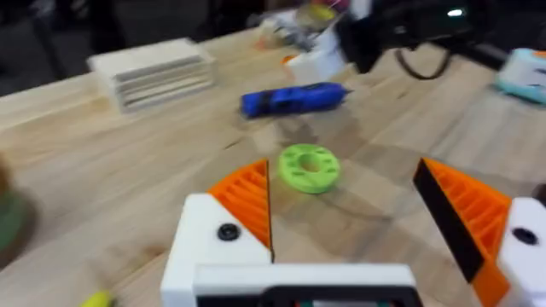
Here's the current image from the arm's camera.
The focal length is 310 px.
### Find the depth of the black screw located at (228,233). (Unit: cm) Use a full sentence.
As far as I can tell, the black screw located at (228,233) is 11.5 cm from the camera.

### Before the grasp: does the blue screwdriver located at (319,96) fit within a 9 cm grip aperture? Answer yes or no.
yes

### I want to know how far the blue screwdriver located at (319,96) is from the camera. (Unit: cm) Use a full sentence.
The blue screwdriver located at (319,96) appears at a camera distance of 55.4 cm.

